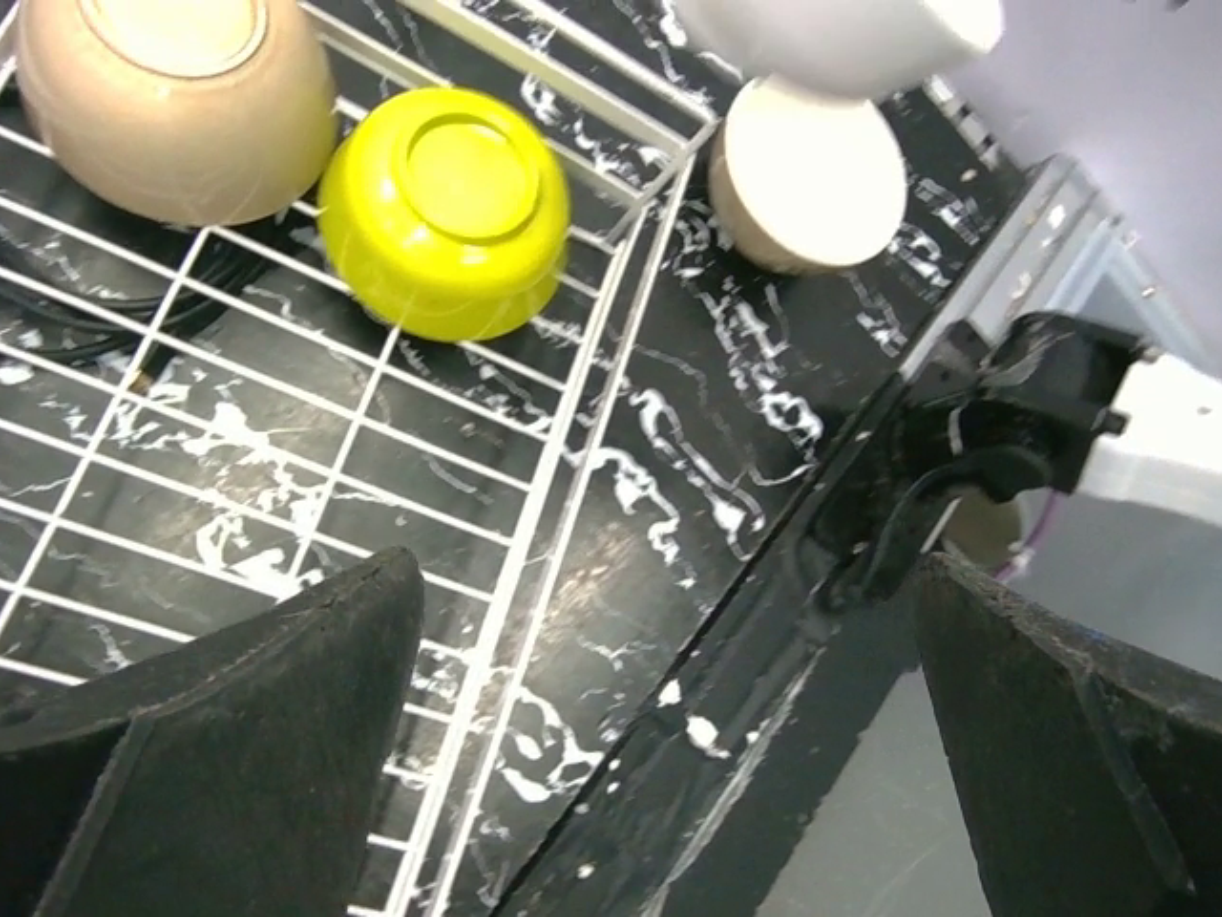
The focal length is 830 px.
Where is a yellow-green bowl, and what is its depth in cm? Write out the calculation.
Pixel: (442, 199)
Endpoints: (443, 88), (443, 339)
Size in pixels = 339 - 88 = 251 px
Actual size: about 10.4 cm
Depth = focal length * actual size / size in pixels = 830 * 10.4 / 251 = 34.4 cm
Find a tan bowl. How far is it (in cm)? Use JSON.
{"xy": [178, 86], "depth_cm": 28.9}
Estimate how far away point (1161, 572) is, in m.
0.622
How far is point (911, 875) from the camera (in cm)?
48.7
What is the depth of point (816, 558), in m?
0.495
